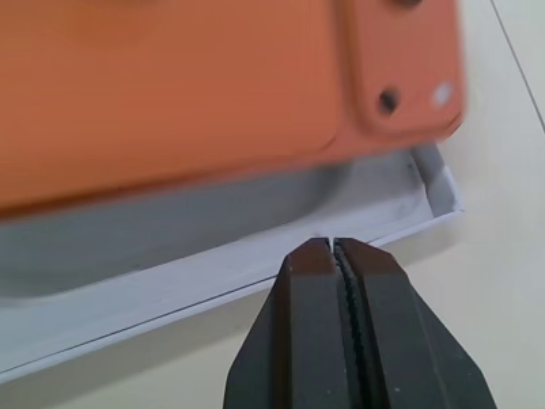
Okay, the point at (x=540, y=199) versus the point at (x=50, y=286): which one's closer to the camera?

The closer one is the point at (x=50, y=286).

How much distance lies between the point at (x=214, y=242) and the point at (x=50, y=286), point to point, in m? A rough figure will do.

Around 0.05 m, point to point.

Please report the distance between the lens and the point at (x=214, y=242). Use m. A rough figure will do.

It's 0.17 m away.

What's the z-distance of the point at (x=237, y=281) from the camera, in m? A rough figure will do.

Roughly 0.17 m.

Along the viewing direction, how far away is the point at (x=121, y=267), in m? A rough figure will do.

Around 0.16 m.

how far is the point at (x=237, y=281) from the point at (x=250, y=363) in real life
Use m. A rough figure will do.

Around 0.10 m.

